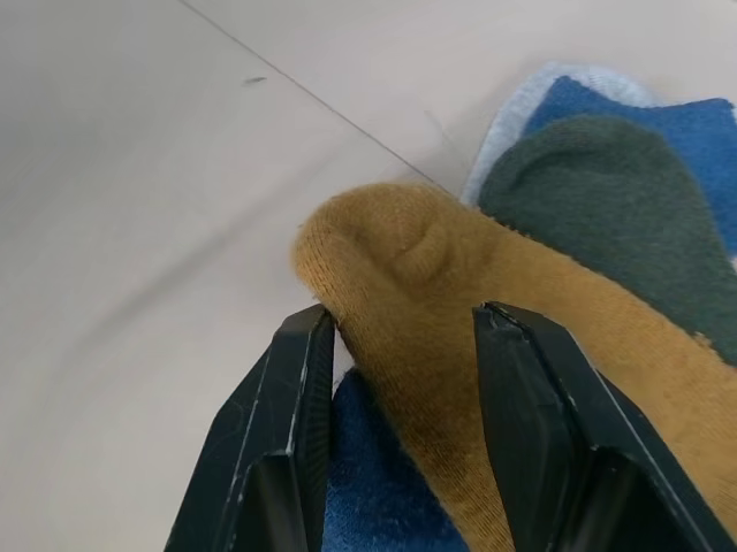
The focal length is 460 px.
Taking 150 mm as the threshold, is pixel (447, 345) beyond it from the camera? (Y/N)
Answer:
N
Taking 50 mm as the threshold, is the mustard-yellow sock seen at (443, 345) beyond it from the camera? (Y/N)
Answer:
Y
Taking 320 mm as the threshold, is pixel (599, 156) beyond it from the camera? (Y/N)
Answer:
N
